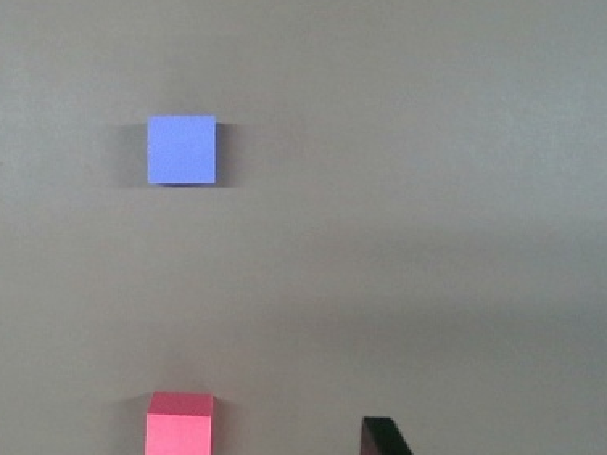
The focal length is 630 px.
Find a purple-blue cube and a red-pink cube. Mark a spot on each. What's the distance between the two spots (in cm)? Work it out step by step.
Purple-blue cube: at (181, 139), depth: about 55.9 cm
Red-pink cube: at (176, 415), depth: about 58.0 cm
Difference in the image plane: about 25.5 cm
Depth difference = 58.0 - 55.9 = 2.1 cm
Total distance = sqrt(difference in the image plane^2 + depth difference^2) = sqrt(25.5^2 + 2.1^2) = 25.6 cm
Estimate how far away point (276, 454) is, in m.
0.637
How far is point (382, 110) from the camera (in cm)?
61.7
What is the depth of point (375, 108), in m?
0.616
